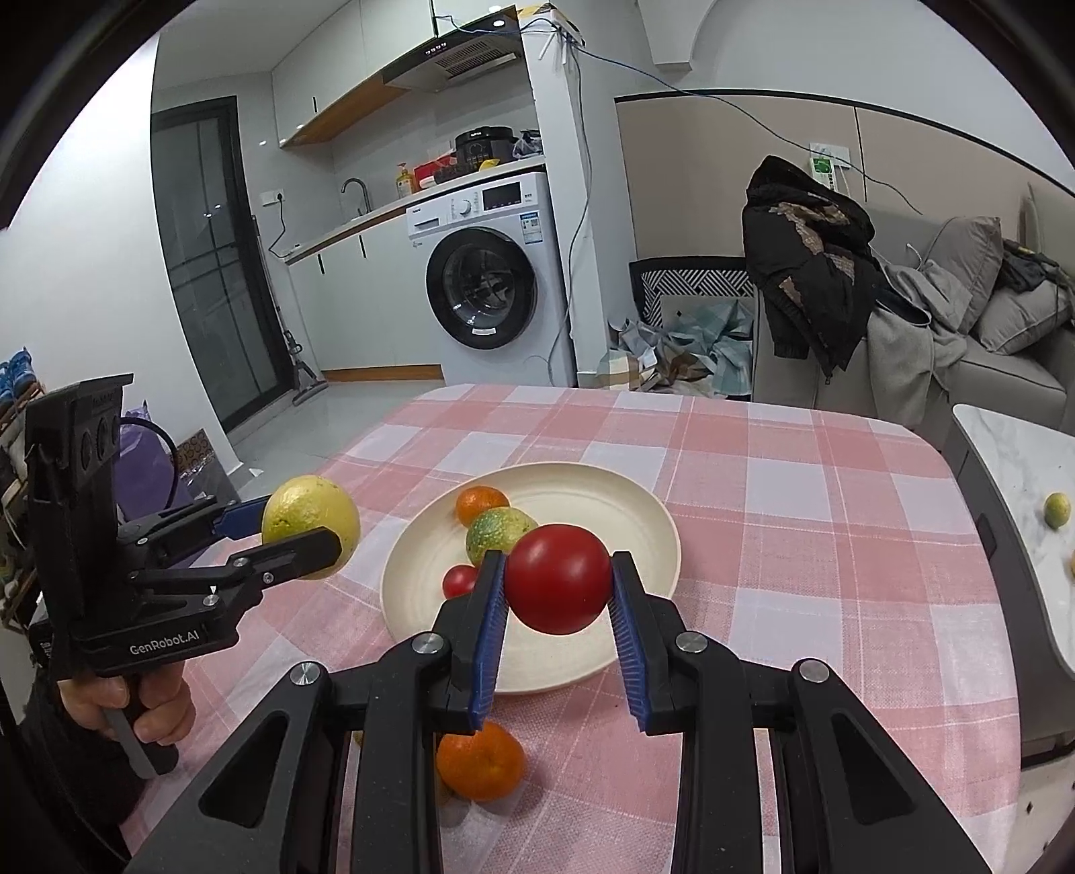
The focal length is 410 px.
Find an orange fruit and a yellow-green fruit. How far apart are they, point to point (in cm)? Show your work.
Orange fruit: pixel (476, 499), depth ≈ 31.1 cm
Yellow-green fruit: pixel (498, 529), depth ≈ 26.1 cm
Difference across the image ≈ 2.9 cm
Depth difference = 31.1 − 26.1 = 5.0 cm
Distance = √(difference across the image² + depth difference²) = √(2.9² + 5.0²) = 5.8 cm
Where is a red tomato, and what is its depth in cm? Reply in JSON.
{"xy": [557, 571], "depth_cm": 10.5}
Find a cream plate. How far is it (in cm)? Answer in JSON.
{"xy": [584, 496], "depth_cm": 34.2}
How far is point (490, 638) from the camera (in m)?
0.084
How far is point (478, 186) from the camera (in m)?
1.373
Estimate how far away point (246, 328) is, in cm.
204.2
